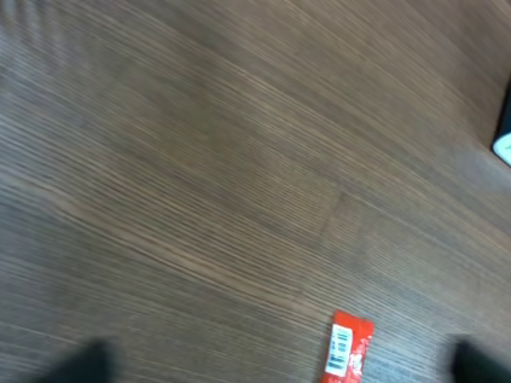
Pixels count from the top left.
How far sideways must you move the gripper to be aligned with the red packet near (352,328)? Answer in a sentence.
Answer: In the left-right direction, the red packet near (352,328) is displaced from the claw by 2.0 in right.
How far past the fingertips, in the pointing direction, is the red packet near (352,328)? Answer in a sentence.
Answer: Along the gripper's pointing direction, the red packet near (352,328) lies ahead of the fingertips by 5.9 in.
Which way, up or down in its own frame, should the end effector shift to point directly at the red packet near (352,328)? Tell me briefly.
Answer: Move down.
